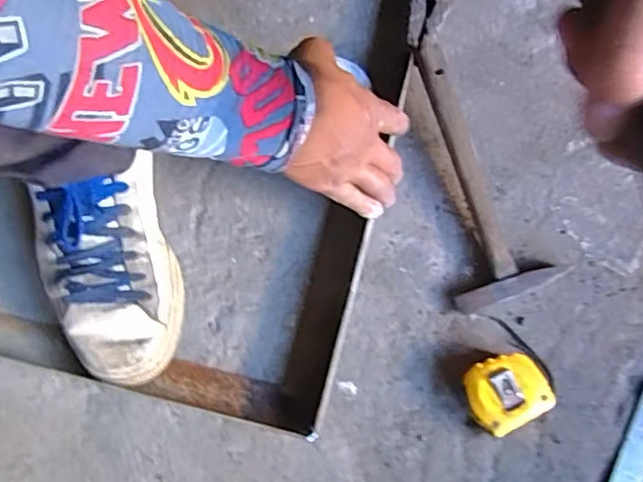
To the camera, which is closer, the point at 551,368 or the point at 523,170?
the point at 551,368

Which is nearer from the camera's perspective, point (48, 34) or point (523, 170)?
point (48, 34)

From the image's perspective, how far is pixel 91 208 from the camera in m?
0.461

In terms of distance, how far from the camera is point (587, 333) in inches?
19.70

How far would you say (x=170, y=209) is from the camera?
0.556 meters

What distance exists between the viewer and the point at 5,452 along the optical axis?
49.8cm

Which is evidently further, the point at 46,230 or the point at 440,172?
the point at 440,172

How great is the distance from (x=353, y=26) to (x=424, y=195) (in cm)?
18.7

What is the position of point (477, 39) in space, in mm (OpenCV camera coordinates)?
(157, -194, 602)

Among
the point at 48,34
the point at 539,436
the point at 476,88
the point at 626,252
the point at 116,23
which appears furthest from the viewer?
the point at 476,88

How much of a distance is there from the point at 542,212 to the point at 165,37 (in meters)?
0.381

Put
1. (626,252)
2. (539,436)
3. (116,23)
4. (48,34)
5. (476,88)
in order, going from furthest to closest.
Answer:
(476,88) > (626,252) > (539,436) > (116,23) > (48,34)

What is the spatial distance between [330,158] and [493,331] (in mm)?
214

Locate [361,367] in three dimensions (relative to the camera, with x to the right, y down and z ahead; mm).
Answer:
(36, 112, 502)

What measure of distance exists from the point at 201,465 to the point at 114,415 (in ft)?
0.280

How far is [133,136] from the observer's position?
0.301 m

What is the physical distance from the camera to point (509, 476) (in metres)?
0.465

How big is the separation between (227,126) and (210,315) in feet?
0.780

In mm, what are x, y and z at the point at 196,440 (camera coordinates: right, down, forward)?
(-105, 171, 493)

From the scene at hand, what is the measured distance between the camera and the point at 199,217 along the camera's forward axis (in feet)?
1.814

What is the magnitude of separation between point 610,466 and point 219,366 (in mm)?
343

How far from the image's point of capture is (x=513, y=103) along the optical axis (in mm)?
579

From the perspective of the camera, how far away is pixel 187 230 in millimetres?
552
